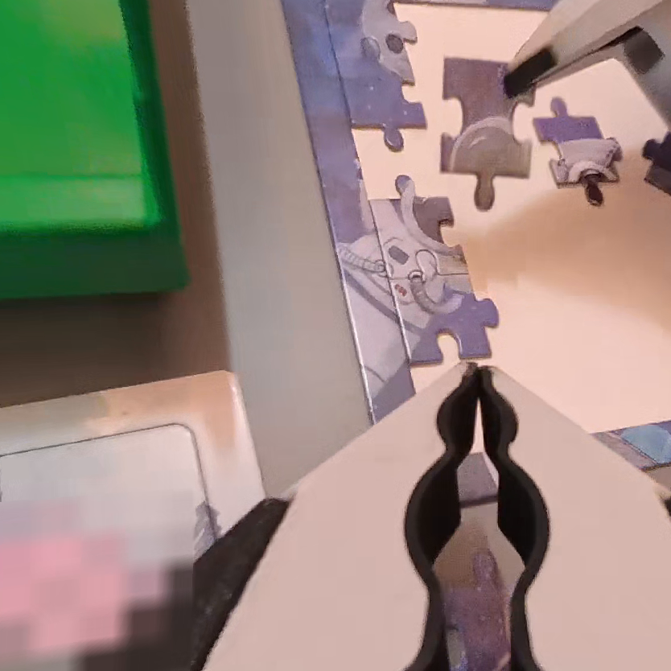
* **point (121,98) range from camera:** 24 centimetres
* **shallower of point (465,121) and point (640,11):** point (640,11)
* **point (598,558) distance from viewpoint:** 8 centimetres
